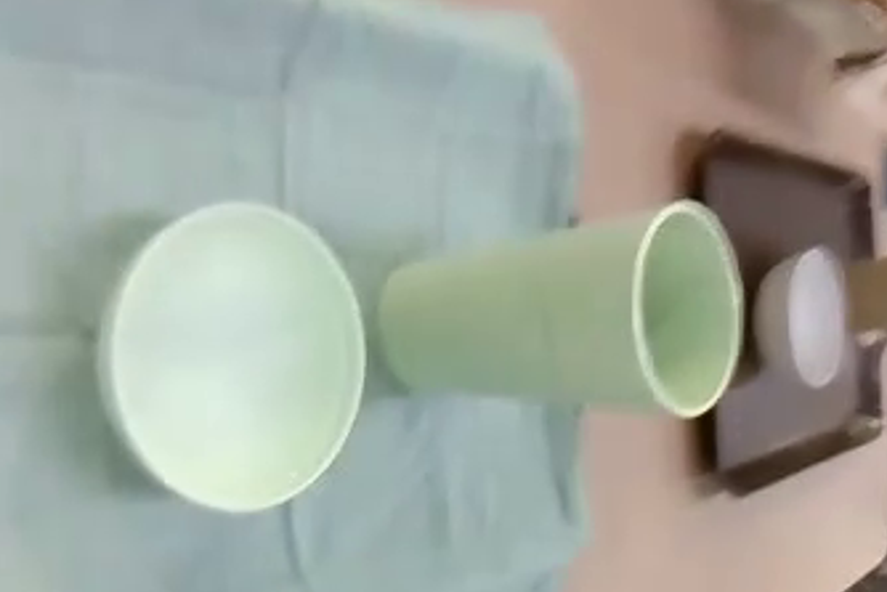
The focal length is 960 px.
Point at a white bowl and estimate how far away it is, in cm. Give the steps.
Location: (806, 293)
Endpoints: (802, 253), (802, 383)
Span in pixels = 383 − 253 = 130 px
Real span ≈ 10.7 cm
Distance from the camera = focal length × real span / span in pixels = 960 × 10.7 / 130 = 79.0 cm
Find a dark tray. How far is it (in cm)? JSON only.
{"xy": [782, 205], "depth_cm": 84.2}
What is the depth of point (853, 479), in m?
1.03
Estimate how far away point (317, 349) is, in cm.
40.2
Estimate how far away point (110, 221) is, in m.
0.36
